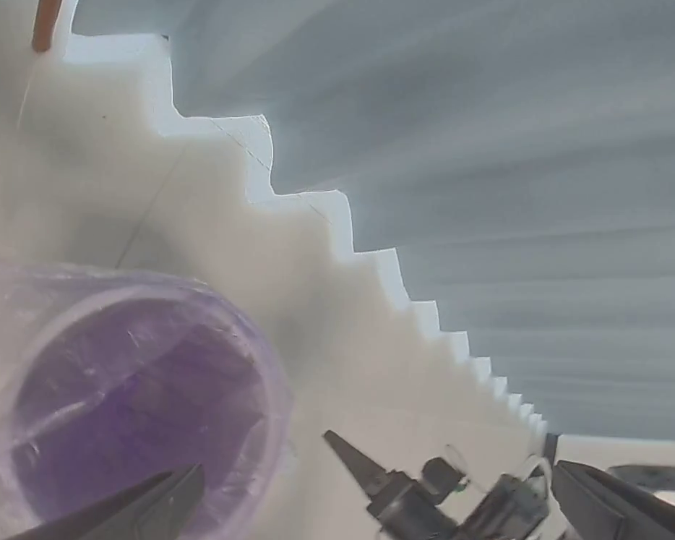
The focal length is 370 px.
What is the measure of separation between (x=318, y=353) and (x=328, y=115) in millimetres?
435

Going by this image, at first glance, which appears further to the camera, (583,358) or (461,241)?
(583,358)

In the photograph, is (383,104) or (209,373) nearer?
(209,373)

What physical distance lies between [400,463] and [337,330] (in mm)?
405

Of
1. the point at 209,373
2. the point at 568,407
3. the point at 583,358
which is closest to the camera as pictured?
the point at 209,373

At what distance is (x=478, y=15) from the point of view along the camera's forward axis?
0.338 meters

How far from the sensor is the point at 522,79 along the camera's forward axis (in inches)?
14.98

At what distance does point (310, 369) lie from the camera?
2.301 ft

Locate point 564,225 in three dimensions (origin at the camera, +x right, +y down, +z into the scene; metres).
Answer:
(0.338, -0.070, 0.503)

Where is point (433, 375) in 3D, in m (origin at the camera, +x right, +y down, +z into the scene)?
(0.263, 0.292, 0.991)

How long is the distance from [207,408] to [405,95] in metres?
0.437

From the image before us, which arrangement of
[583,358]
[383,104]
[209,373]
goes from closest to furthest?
[209,373]
[383,104]
[583,358]

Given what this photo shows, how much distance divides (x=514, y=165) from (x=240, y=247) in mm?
443

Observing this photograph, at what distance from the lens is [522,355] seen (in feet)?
3.248

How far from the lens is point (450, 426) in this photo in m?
1.038

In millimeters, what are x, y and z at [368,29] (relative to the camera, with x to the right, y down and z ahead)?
(31, -271, 381)

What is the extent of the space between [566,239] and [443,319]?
1.494 ft

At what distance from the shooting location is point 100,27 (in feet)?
1.293

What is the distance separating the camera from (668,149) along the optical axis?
35.7 cm

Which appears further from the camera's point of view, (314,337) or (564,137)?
(314,337)

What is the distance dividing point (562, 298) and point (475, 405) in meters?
0.633

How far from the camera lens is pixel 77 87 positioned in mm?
422

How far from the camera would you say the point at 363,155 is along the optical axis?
1.709 feet
